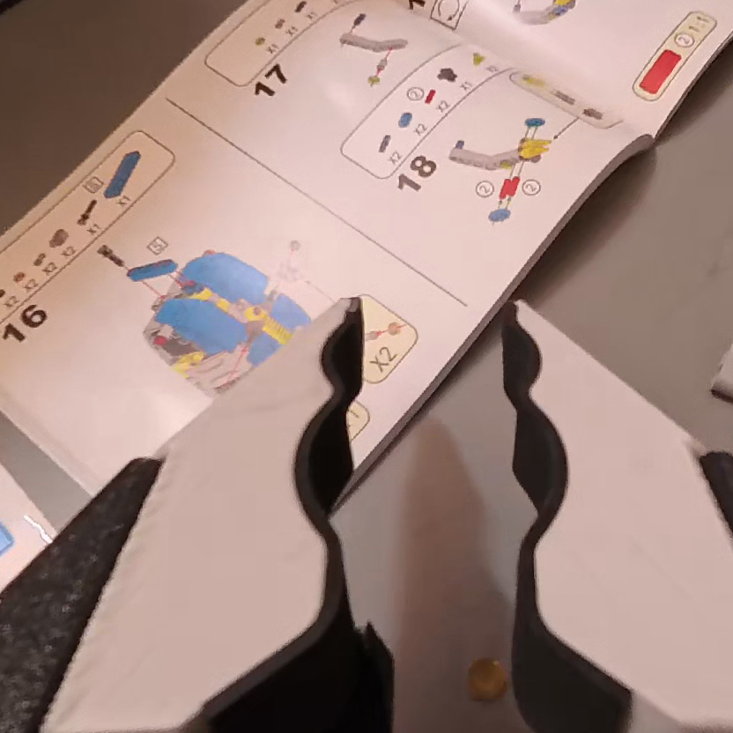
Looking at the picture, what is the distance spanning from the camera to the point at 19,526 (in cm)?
18.0

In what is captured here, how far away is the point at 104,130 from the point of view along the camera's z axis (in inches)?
9.45

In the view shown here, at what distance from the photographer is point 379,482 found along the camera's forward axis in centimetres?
17.5

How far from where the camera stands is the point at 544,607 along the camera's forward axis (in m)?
0.071

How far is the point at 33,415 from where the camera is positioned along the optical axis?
0.193 m

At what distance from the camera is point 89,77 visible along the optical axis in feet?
0.829

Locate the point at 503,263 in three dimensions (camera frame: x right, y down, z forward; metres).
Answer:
(0.038, -0.027, 0.186)

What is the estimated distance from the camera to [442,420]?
0.181 metres

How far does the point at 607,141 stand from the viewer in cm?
19.6

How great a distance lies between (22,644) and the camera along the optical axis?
0.073 meters
